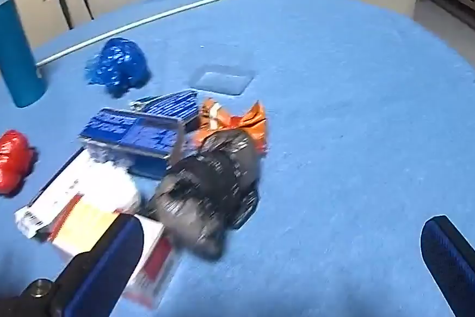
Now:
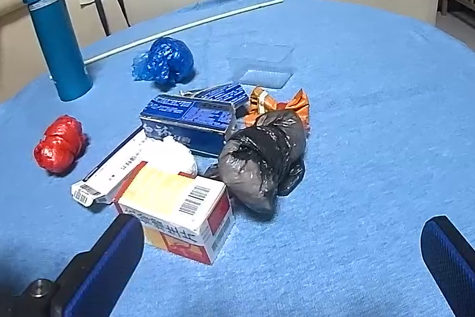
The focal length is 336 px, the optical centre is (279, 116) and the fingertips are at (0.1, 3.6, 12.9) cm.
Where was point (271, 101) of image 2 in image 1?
[224, 115]
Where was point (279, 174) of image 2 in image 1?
[226, 209]
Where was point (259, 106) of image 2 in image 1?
[211, 120]
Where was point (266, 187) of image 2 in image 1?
[209, 230]
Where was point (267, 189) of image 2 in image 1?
[210, 232]
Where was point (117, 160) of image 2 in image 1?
[61, 184]
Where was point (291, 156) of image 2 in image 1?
[241, 185]
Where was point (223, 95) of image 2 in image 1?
[173, 107]
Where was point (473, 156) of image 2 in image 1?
[452, 179]
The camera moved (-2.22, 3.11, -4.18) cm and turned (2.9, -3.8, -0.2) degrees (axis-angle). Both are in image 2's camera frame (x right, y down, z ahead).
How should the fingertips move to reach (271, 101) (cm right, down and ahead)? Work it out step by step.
In image 1: (224, 115)
Lens distortion: small
With the camera's turn undone = (224, 115) rotated by (-2.9, 3.8, 0.2) degrees = (247, 132)
Shift in y = 132 − 101 = 31 px
Pixels from centre = 132 − 116 = 16 px
Depth = (focal length × move down − pixels from centre × move ahead) ÷ shift = (336 × 3.11 − 16 × (-4.18)) ÷ 31 = (1044.96 − (-66.88)) ÷ 31 = 1111.84 ÷ 31 = 35.9 cm
Right of the camera = (x − centre x) × depth ÷ focal length = (271 − 279) × 35.9 ÷ 336 = -0.9 cm
Down from the camera = (y − centre y) × depth ÷ focal length = (101 − 116) × 35.9 ÷ 336 = -1.6 cm
Offset = (right, down, depth) − fingertips = (-0.9, -1.6, 35.9) − (0.1, 3.6, 12.9) = (-1.0, -5.2, 23.0) cm
Between the fingers? no
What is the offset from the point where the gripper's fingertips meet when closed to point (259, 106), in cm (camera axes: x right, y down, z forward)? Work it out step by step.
In image 1: (211, 120)
Lens distortion: small
With the camera's turn undone = (211, 120) rotated by (-2.9, 3.8, 0.2) degrees = (234, 137)
Shift in y = 137 − 106 = 31 px
Pixels from centre = 137 − 116 = 21 px
Depth = (focal length × move down − pixels from centre × move ahead) ÷ shift = (336 × 3.11 − 21 × (-4.18)) ÷ 31 = (1044.96 − (-87.78)) ÷ 31 = 1132.74 ÷ 31 = 36.5 cm
Right of the camera = (x − centre x) × depth ÷ focal length = (259 − 279) × 36.5 ÷ 336 = -2.2 cm
Down from the camera = (y − centre y) × depth ÷ focal length = (106 − 116) × 36.5 ÷ 336 = -1.1 cm
Offset = (right, down, depth) − fingertips = (-2.2, -1.1, 36.5) − (0.1, 3.6, 12.9) = (-2.3, -4.7, 23.6) cm
Between the fingers? no
